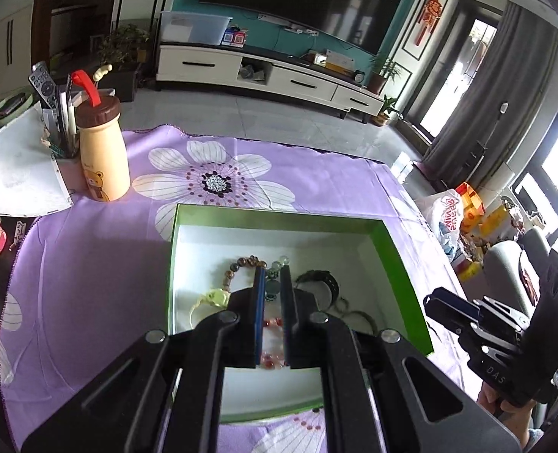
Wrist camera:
Of point <332, 202> and point <239, 218>, which has the smaller depth?

point <239, 218>

What's the distance from my viewpoint to point <297, 16>?

129.0 cm

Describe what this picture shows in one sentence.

A black gripper hangs over a green-edged box with a white inside that holds several bracelets, on a purple floral tablecloth in a living room.

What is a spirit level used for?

A spirit level is used to check whether a surface is perfectly horizontal or vertical.

What's the difference between how far point <395, 300> is and how far point <368, 342> is from the camera?

20.6 cm

the cream bear bottle at <102, 154> vs the green box at <400, 275>, which is further away

the green box

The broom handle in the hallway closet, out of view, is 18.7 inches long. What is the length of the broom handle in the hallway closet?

The broom handle is 18.7 inches long.

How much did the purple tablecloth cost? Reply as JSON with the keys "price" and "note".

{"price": null, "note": "The photo doesn't show what the tablecloth cost, so I can't tell."}

